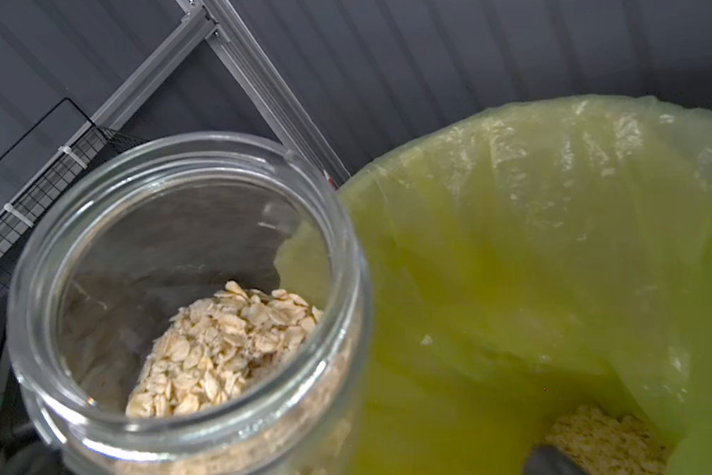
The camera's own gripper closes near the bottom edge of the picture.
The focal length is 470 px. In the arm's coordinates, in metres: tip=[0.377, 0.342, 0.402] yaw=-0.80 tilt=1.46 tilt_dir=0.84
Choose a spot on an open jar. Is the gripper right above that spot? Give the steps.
Open jar: at (187, 313)
Spot straight below the gripper: (298, 472)
Error right in the picture: about -0.043 m
Error up in the picture: about 0.061 m
Picture right, in the arm's axes = (cos(yaw), sin(yaw)) = (cos(-0.80), sin(-0.80)) = (0.697, -0.717)
Picture up, in the arm's axes = (-sin(yaw), cos(yaw)) = (0.717, 0.697)
Move = error right * picture right + error up * picture up = -0.043 * (0.697, -0.717) + 0.061 * (0.717, 0.697) = (0.014, 0.073) m
Target = tip + move = (0.377, 0.342) + (0.014, 0.073) = (0.391, 0.415) m
Length of the move = sqrt(0.014^2 + 0.073^2) = 0.074 m
Lined up (within 0.02 m)? 0.074 >= 0.02, so no
